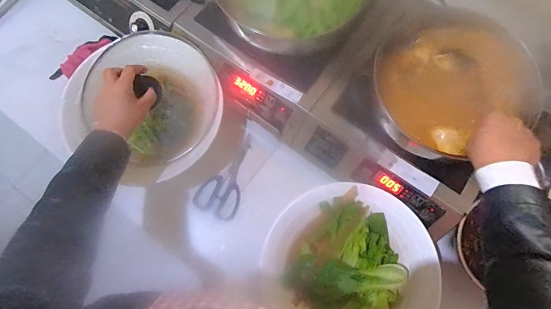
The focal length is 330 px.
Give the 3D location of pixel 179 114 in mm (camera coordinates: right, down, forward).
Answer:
(-192, -80, 670)

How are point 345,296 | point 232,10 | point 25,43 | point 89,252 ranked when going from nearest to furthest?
point 89,252
point 345,296
point 232,10
point 25,43

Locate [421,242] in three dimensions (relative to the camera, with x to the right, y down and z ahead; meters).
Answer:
(0.253, 0.153, 0.580)

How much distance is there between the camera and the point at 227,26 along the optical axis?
25.83 inches

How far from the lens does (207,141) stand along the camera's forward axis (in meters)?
0.628

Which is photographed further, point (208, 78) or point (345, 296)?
point (208, 78)

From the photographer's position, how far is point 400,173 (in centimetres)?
60.7

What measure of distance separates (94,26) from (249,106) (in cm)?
55.9

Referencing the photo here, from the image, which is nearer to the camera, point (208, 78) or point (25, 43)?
point (208, 78)

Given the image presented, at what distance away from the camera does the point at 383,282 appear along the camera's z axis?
568mm

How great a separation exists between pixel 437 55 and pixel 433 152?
186 millimetres

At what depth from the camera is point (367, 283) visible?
57.2 centimetres

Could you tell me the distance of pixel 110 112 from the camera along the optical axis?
55.1 cm

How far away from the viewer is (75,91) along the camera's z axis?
653 millimetres

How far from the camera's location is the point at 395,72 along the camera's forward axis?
2.013ft

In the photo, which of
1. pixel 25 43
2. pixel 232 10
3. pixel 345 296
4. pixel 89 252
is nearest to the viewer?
pixel 89 252

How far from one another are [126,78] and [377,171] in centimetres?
46.6

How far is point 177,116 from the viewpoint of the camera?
2.201ft

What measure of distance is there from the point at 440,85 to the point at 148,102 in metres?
0.515

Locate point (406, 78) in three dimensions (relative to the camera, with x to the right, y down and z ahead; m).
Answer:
(0.238, -0.139, 0.606)

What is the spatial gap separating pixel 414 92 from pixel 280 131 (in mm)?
257

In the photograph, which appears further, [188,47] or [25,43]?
[25,43]

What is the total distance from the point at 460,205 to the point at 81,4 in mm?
887
